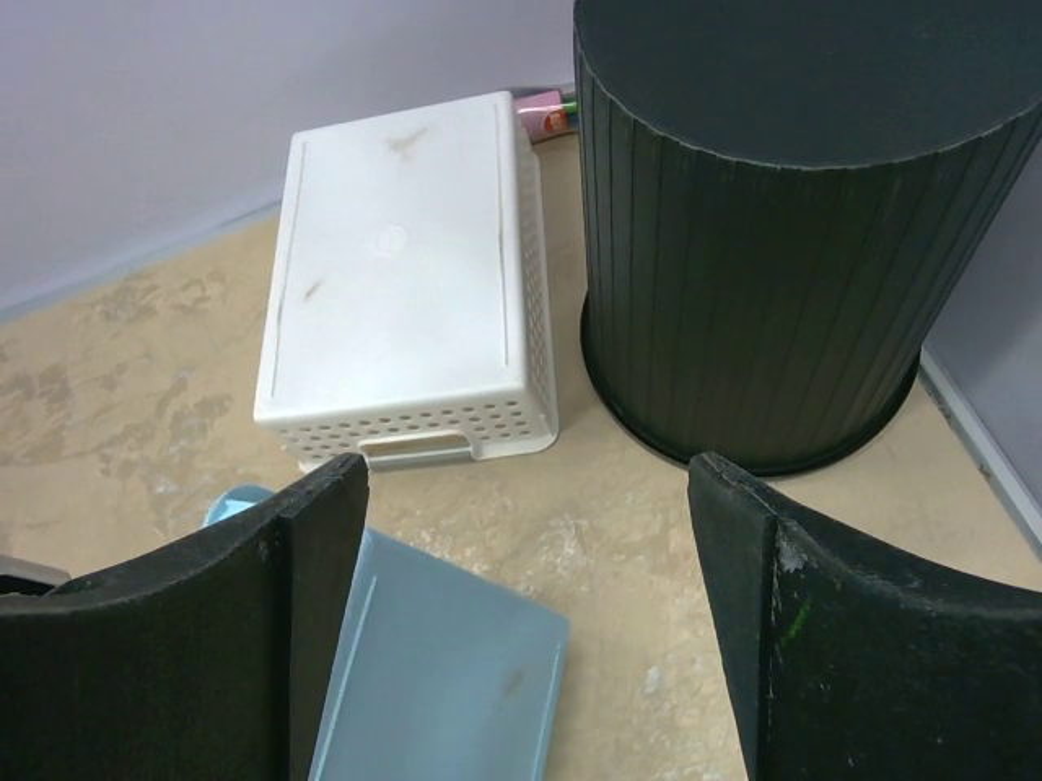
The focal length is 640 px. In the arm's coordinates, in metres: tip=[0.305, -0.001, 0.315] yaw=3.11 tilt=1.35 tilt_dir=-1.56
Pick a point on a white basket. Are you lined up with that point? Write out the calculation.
White basket: at (407, 353)
Spot straight below the gripper: (623, 622)
Gap right in the image ~ -0.124 m
Gap up in the image ~ 0.164 m
Image right, in the arm's axes = (cos(yaw), sin(yaw)) = (cos(3.11), sin(3.11)) = (-1.000, 0.032)
Image up, in the arm's axes = (-sin(yaw), cos(yaw)) = (-0.032, -1.000)
Move = gap right * image right + gap up * image up = -0.124 * (-1.000, 0.032) + 0.164 * (-0.032, -1.000) = (0.119, -0.168) m
Target = tip + move = (0.305, -0.001) + (0.119, -0.168) = (0.424, -0.169) m
Length of the move = sqrt(0.119**2 + (-0.168)**2) = 0.206 m
Lined up (within 0.02 m)? 0.206 >= 0.02, so no
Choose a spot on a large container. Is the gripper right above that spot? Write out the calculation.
Large container: at (801, 163)
Spot straight below the gripper: (623, 622)
Gap right in the image ~ 0.086 m
Gap up in the image ~ 0.107 m
Image right, in the arm's axes = (cos(yaw), sin(yaw)) = (cos(3.11), sin(3.11)) = (-1.000, 0.032)
Image up, in the arm's axes = (-sin(yaw), cos(yaw)) = (-0.032, -1.000)
Move = gap right * image right + gap up * image up = 0.086 * (-1.000, 0.032) + 0.107 * (-0.032, -1.000) = (-0.089, -0.104) m
Target = tip + move = (0.305, -0.001) + (-0.089, -0.104) = (0.216, -0.105) m
Length of the move = sqrt((-0.089)**2 + (-0.104)**2) = 0.137 m
Lined up (within 0.02 m)? 0.137 >= 0.02, so no
